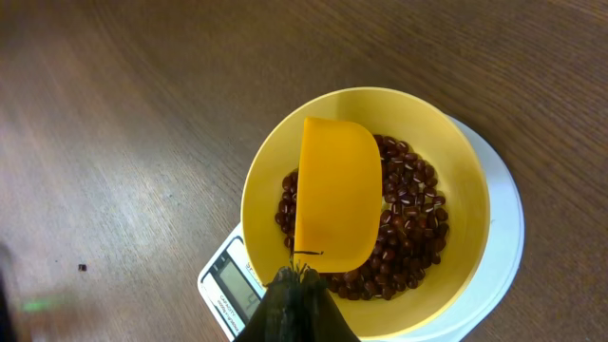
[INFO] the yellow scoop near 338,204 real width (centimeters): 3
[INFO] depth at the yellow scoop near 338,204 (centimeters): 11
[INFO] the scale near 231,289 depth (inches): 9
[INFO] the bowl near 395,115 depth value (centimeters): 16
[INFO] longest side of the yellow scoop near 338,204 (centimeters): 6
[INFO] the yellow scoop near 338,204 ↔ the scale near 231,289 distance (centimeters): 16
